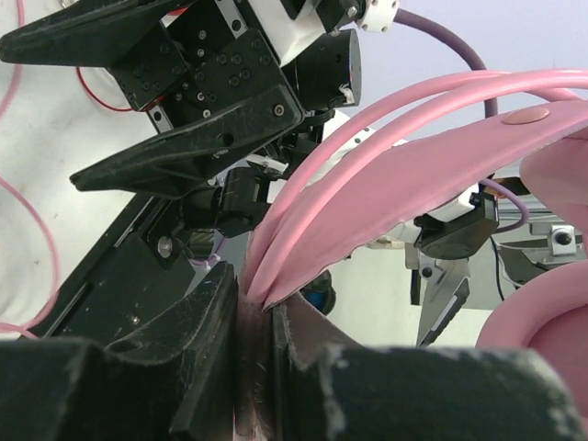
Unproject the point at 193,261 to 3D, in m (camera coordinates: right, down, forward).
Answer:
(-0.158, 0.064, 0.615)

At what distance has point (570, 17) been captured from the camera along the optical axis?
61.6 centimetres

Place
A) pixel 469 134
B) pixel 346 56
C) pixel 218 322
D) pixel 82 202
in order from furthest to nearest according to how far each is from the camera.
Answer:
pixel 82 202, pixel 346 56, pixel 469 134, pixel 218 322

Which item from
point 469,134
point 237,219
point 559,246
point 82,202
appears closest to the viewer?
point 469,134

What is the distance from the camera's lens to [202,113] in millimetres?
259

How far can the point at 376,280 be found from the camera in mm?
2822

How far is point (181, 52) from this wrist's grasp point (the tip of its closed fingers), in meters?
0.167

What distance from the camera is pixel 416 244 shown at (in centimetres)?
49.3

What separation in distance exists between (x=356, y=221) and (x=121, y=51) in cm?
20.8

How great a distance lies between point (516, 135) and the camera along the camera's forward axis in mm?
114

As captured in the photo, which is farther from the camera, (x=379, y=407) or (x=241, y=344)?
(x=241, y=344)

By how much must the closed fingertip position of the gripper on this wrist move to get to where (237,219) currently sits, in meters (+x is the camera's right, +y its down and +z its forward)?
(-0.058, -0.020, 0.363)

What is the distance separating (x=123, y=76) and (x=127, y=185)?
8.5 centimetres

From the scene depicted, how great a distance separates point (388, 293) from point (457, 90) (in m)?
2.761

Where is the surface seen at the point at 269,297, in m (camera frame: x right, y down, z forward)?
(-0.007, 0.021, 0.106)

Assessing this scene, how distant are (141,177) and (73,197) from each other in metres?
0.242

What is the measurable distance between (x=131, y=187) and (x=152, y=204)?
0.322 meters

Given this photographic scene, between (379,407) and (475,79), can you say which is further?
(475,79)

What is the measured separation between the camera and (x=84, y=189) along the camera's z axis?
192mm

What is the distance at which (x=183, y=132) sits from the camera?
0.207 meters

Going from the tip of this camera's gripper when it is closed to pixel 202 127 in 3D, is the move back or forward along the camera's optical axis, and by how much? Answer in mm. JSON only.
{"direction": "forward", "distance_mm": 60}

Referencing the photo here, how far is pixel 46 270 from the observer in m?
0.376

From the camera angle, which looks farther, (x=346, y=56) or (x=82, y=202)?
(x=82, y=202)

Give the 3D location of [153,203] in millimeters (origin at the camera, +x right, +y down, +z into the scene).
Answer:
(-191, -23, 531)

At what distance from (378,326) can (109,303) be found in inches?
94.53

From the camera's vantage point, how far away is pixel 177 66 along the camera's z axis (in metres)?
0.237

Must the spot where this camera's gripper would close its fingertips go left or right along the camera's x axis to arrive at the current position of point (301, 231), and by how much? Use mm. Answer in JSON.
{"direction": "right", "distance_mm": 17}
